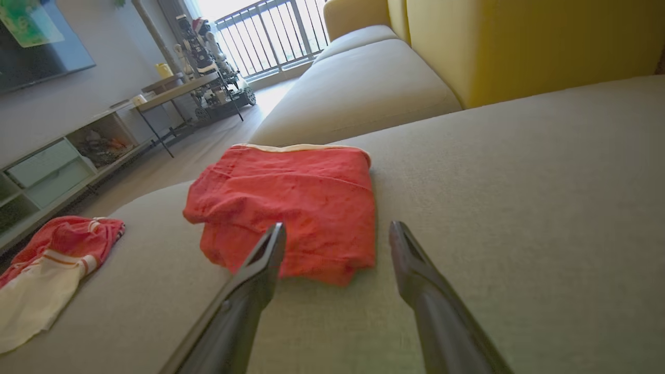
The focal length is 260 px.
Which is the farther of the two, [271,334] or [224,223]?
[224,223]

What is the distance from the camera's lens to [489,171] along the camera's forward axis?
24.0 centimetres

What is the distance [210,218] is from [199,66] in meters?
3.151

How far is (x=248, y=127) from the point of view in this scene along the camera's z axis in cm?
228.6

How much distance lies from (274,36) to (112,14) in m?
1.860

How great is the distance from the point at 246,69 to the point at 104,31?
1780mm

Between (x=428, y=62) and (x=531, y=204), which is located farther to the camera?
(x=428, y=62)

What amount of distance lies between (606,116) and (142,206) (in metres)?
0.688

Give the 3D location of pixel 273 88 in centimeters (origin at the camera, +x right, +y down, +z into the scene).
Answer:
(-83.9, -168.0, 357.0)

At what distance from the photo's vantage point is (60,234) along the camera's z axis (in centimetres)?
33.4

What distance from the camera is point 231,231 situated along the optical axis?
0.703 ft

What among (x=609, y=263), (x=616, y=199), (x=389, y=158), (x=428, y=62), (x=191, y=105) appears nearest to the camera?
(x=609, y=263)

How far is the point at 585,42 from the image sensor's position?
0.409 metres

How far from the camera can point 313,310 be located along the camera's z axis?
0.615 feet

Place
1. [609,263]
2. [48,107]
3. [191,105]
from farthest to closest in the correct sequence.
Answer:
[191,105]
[48,107]
[609,263]

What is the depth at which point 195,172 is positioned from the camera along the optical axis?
174.6cm

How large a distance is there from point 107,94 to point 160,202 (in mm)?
2964

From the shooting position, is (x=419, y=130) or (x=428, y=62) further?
(x=428, y=62)

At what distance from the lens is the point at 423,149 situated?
0.999ft

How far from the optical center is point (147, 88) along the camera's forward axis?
2.628 m

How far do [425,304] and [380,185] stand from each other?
0.209m

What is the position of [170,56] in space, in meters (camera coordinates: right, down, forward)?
(-1.971, -1.833, 3.031)

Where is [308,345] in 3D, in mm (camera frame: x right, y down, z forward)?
(-16, 91, 171)
